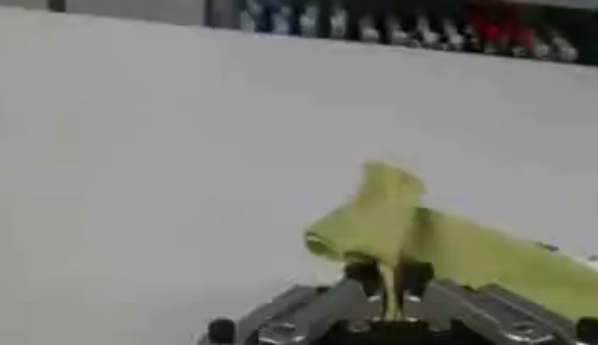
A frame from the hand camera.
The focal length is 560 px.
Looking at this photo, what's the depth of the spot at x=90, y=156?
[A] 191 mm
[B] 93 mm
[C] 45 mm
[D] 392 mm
D
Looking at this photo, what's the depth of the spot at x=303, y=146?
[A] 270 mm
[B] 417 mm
B
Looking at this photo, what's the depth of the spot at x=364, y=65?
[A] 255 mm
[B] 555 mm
B
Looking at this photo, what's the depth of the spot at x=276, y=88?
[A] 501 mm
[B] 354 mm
A
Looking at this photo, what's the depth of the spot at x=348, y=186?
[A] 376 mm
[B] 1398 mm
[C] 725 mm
A
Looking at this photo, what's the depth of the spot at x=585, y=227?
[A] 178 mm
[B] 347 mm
B
